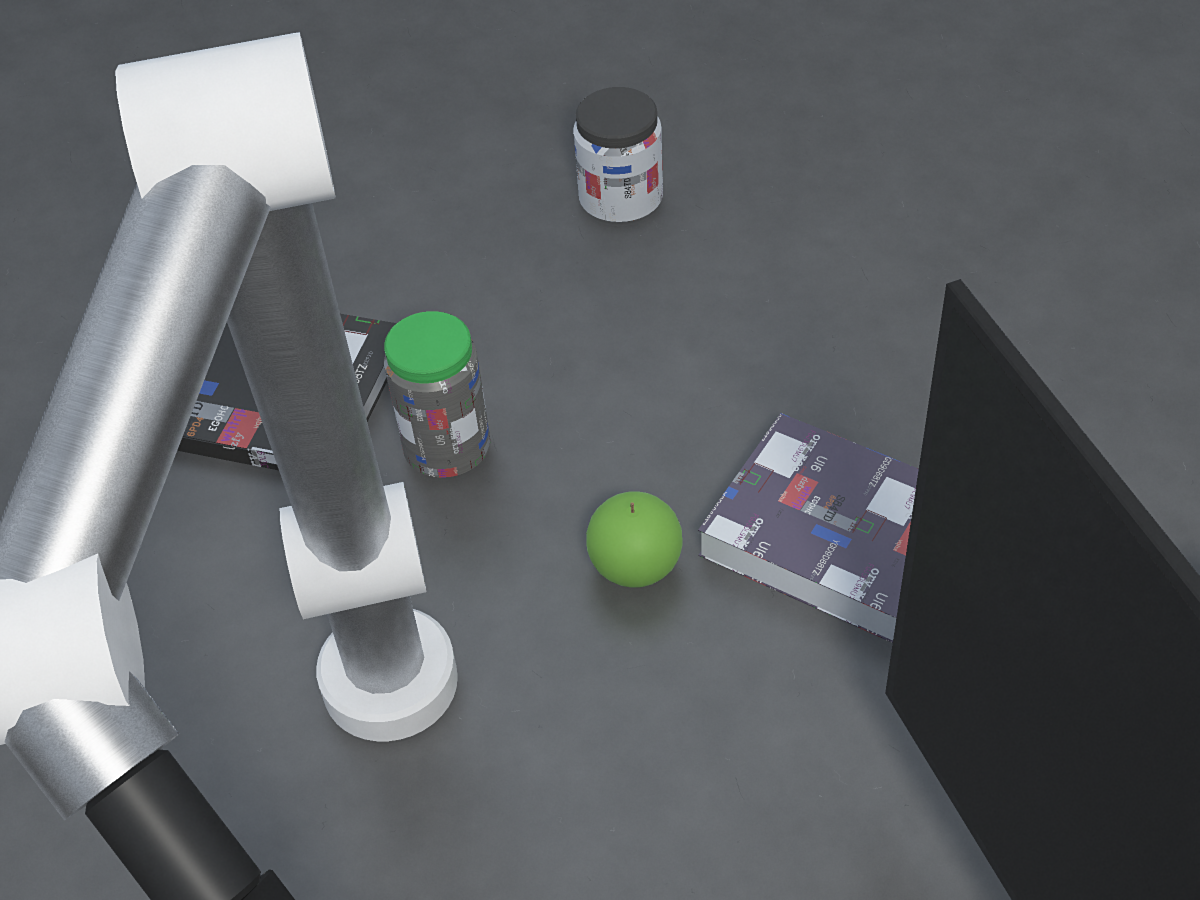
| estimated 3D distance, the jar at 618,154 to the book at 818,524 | 1.4 ft |
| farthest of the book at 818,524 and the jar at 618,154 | the jar |
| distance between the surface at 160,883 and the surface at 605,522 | 2.0 ft |
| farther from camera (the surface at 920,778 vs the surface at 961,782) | the surface at 920,778 |
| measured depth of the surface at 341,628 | 3.7 ft |
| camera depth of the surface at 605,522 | 4.1 ft |
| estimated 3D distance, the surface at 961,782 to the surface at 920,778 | 0.5 ft |
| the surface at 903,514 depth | 4.2 ft |
